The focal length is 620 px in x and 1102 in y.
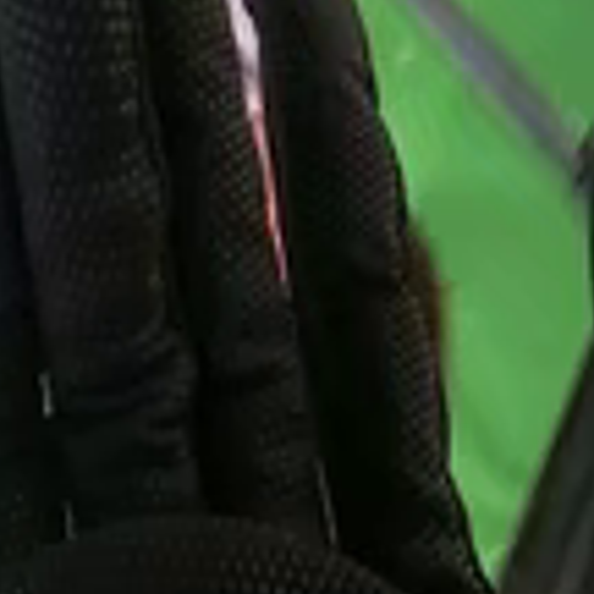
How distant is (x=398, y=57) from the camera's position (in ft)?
4.101

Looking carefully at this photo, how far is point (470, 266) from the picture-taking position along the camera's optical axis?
1.265 metres

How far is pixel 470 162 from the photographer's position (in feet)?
4.164

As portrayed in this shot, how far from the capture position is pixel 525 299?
50.15 inches

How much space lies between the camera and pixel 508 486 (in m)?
1.272

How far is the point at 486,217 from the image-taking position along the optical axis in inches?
50.05

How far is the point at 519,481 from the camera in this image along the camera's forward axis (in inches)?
50.12

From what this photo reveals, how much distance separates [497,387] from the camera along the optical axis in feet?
4.154

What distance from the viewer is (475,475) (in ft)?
4.162

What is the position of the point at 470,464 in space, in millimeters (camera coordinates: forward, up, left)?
(1268, -180, -328)
